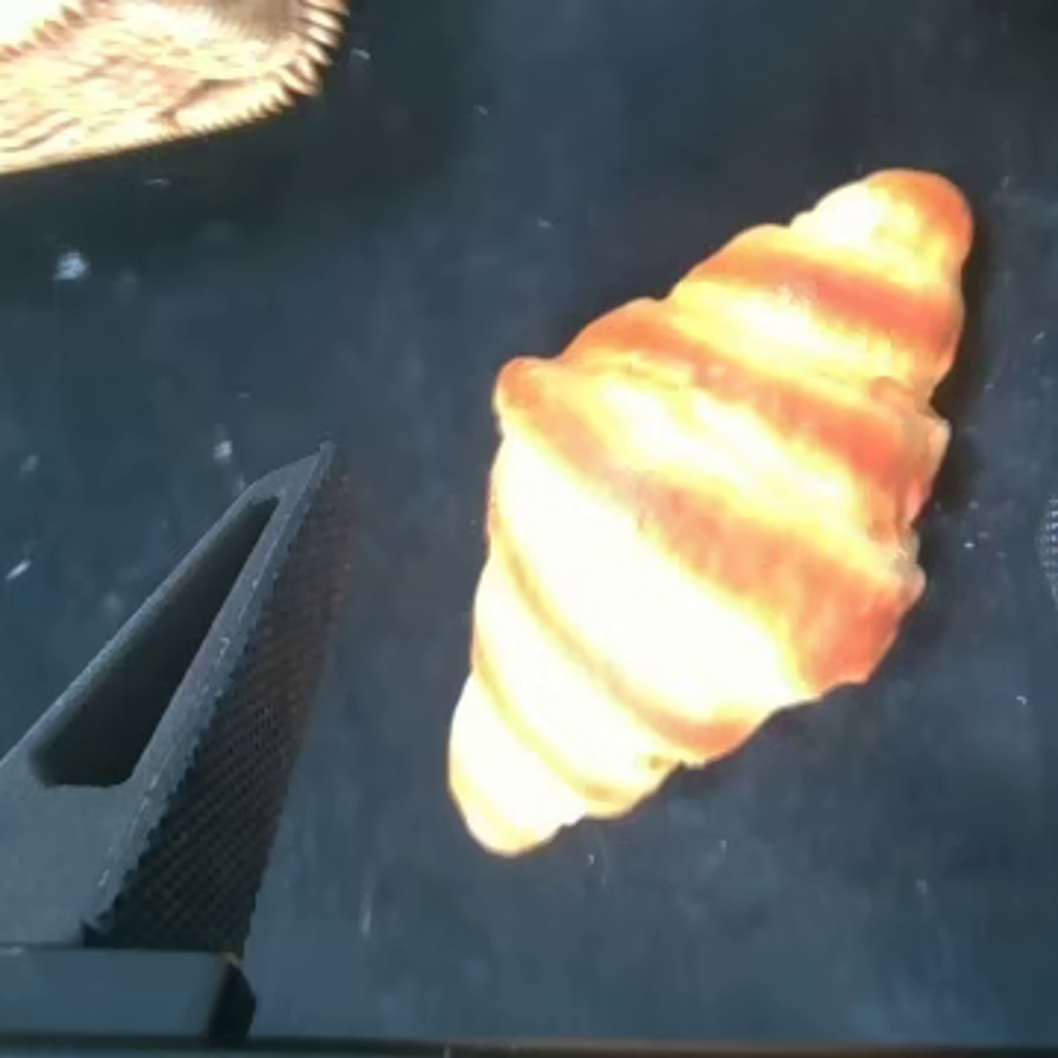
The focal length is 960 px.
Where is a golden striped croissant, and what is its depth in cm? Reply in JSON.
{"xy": [721, 456], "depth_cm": 15.1}
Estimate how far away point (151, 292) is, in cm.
21.8
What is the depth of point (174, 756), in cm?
8.1
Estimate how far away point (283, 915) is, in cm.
25.0
